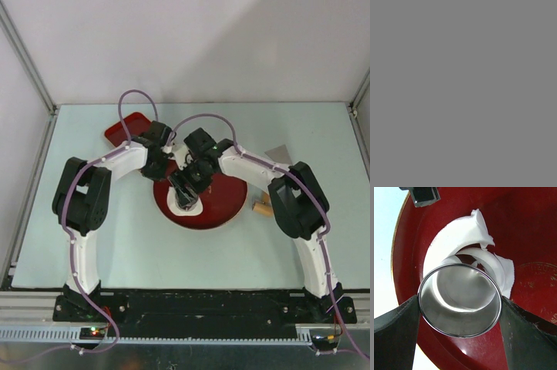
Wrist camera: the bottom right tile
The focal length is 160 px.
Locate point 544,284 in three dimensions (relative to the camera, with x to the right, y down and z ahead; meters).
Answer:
(0.076, 0.006, 0.159)

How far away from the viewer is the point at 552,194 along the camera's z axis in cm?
13.3

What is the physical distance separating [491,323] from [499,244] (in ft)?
0.241

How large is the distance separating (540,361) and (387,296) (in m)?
0.212

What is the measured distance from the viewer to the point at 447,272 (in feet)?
0.490

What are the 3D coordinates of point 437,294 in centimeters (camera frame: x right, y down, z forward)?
(-2.6, 1.5, 15.4)

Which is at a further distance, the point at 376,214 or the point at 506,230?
the point at 376,214

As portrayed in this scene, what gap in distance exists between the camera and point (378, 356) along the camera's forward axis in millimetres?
68

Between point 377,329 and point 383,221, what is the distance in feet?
0.516

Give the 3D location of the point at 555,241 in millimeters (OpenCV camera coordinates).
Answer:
(78, -32, 144)

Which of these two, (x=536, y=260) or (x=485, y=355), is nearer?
(x=536, y=260)

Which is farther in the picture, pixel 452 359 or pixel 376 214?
pixel 452 359

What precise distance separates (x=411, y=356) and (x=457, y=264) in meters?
0.074

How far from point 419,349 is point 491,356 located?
11.3cm

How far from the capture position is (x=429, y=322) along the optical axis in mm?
142

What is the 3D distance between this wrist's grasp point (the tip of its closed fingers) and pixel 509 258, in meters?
0.061

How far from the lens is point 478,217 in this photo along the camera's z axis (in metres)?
0.141

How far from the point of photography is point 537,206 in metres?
0.138

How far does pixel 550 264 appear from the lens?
151 millimetres

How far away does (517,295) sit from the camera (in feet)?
0.559

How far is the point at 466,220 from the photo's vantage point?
14.4cm

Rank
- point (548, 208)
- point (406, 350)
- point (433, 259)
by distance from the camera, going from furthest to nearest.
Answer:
1. point (433, 259)
2. point (548, 208)
3. point (406, 350)

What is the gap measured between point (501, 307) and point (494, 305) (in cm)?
1.3

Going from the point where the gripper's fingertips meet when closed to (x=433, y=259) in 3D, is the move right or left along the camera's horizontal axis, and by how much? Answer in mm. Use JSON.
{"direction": "left", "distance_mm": 28}

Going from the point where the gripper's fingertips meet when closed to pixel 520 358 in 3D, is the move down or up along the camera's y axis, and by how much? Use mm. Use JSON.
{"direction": "down", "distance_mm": 28}

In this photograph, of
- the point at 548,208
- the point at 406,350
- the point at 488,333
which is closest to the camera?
the point at 406,350

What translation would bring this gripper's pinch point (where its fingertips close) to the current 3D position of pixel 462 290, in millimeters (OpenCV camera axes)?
(2, -6, 7)
